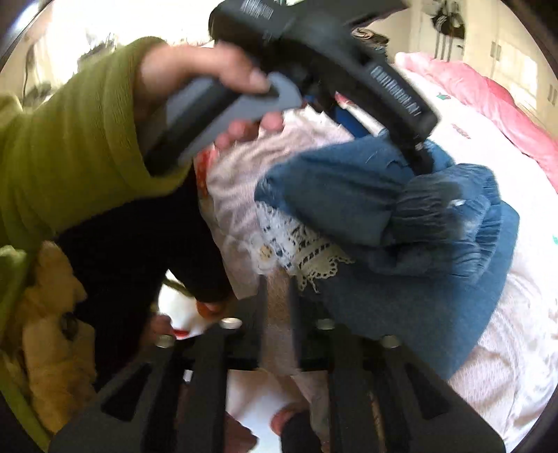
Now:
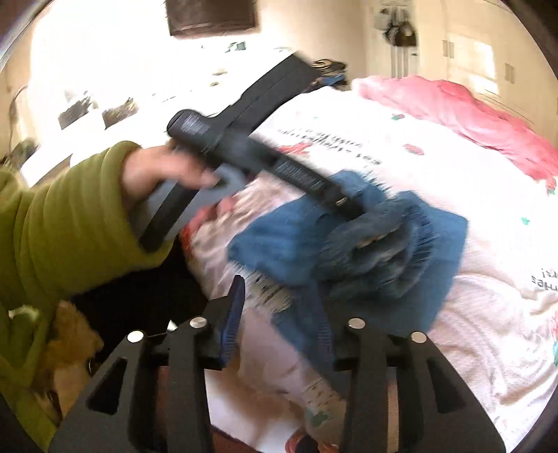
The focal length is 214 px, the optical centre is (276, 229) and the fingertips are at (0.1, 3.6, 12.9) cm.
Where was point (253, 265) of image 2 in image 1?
[291, 210]
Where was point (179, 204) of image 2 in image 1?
[211, 109]
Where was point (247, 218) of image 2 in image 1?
[283, 155]
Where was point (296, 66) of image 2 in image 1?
out of view
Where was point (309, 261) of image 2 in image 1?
[380, 213]
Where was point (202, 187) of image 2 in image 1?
[246, 92]
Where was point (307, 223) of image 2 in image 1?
[374, 166]
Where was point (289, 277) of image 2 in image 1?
[350, 230]
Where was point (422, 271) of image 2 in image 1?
[490, 258]
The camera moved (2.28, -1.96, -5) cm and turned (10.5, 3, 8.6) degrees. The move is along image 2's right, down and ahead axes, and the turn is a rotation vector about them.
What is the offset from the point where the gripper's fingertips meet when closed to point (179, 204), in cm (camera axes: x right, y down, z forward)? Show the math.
Match in image 1: (211, 109)
Lens distortion: too large to triangulate
Estimated depth ≈ 15.2 cm
Right of the camera ≈ -7.5 cm
Down from the camera ≈ -2.0 cm
From the fingertips = (right, down, depth) - fingertips = (-7.5, -2.0, 15.2) - (0.1, 3.6, 12.9) = (-7.6, -5.6, 2.3) cm
Would closing now pinch that exact spot? no
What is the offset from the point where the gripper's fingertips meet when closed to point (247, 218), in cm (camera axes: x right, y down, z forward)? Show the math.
Match in image 1: (283, 155)
Lens distortion: too large to triangulate
Estimated depth ≈ 26.1 cm
Right of the camera = (x - centre x) × depth / focal length = (247 - 276) × 26.1 / 214 = -3.5 cm
Down from the camera = (y - centre y) × depth / focal length = (218 - 229) × 26.1 / 214 = -1.3 cm
From the fingertips = (right, down, depth) - fingertips = (-3.5, -1.3, 26.1) - (0.1, 3.6, 12.9) = (-3.6, -4.9, 13.2) cm
Would closing now pinch that exact spot? no
